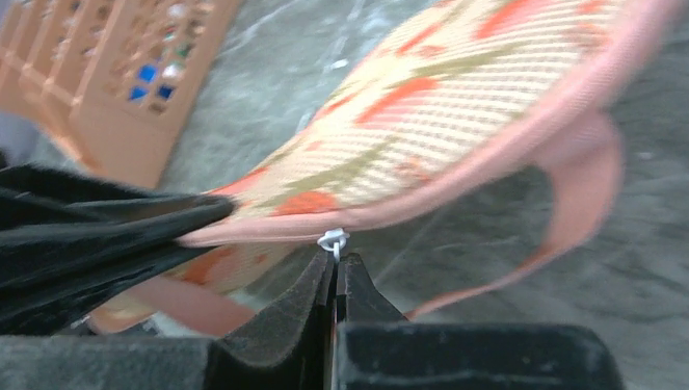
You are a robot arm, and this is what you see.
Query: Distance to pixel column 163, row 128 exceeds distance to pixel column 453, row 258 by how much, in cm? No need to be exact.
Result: 18
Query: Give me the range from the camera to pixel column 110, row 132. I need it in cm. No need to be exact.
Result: 39
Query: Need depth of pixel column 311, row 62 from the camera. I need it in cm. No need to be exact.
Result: 34
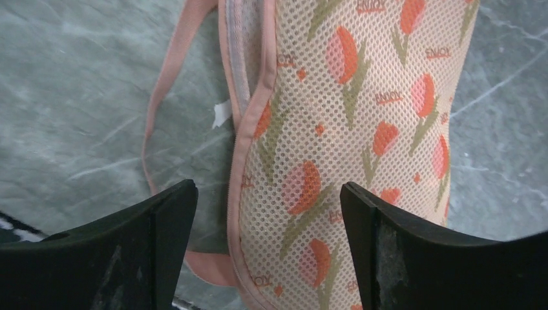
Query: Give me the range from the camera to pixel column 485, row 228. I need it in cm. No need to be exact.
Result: 33
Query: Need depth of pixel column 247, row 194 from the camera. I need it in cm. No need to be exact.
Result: 15
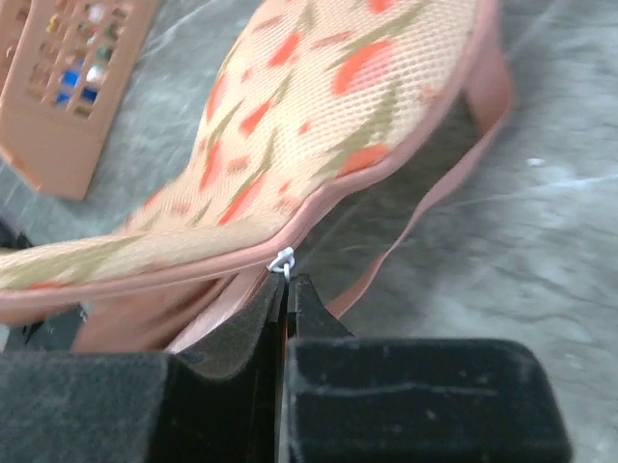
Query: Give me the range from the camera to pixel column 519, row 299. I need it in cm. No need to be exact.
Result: 19
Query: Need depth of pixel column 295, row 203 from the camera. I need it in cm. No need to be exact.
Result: 16
